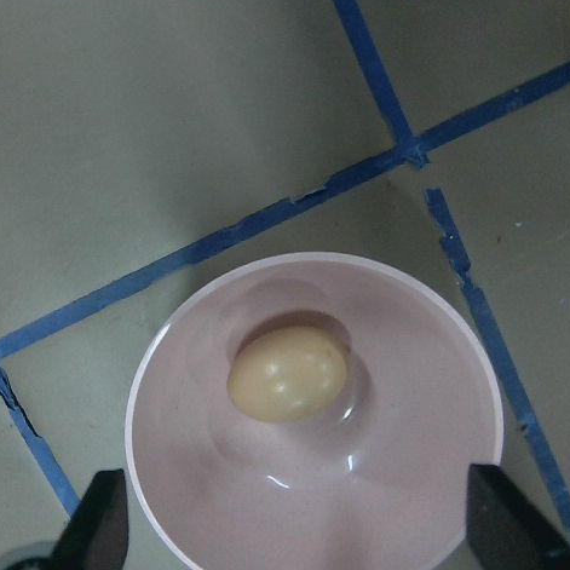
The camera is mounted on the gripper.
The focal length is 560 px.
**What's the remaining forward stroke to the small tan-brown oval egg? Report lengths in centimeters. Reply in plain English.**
Roughly 8.6 cm ahead of the tips.

